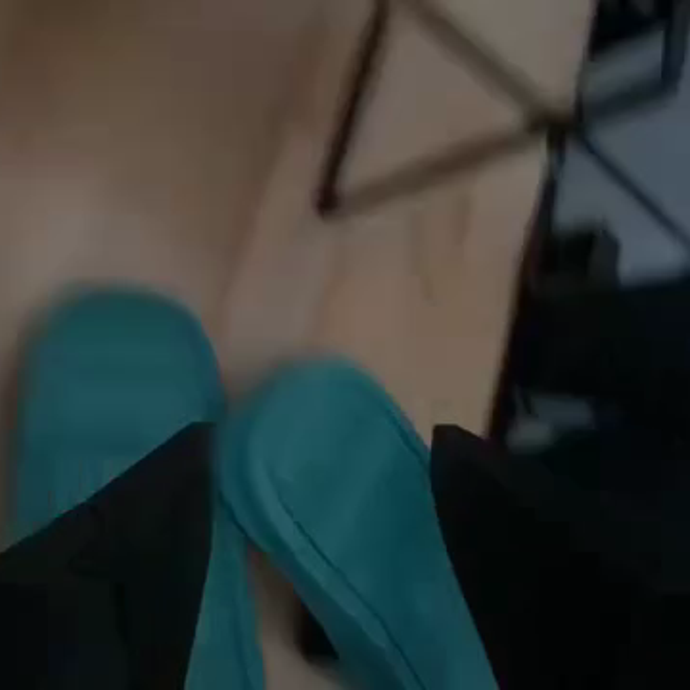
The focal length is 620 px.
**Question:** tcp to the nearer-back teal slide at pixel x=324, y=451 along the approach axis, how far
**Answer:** About 12.7 cm, forward only.

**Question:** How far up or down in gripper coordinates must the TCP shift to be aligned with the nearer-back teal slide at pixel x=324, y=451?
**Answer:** Move the gripper 6.9 cm down.

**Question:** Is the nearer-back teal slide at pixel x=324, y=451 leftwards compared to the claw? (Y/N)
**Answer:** N

